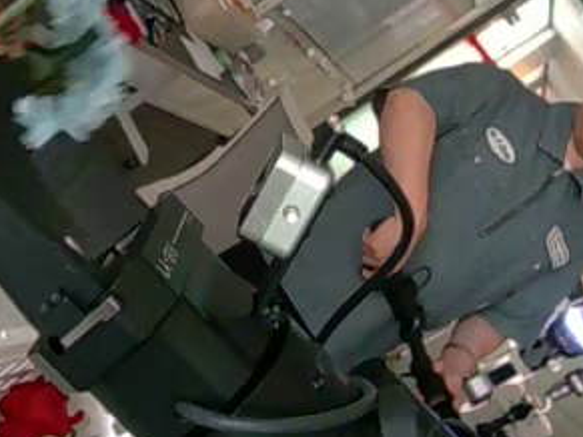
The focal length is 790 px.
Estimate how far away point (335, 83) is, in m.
5.167
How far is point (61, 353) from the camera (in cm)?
30.2
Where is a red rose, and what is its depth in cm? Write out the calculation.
Position in the image: (27, 413)
Edges: (6, 394), (49, 436)
Size in pixels = sqrt((49 - 6)**2 + (436 - 394)**2) = 60 px
Actual size ~ 5.8 cm
Depth = focal length * actual size / size in pixels = 790 * 5.8 / 60 = 76.4 cm
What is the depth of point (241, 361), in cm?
30.8
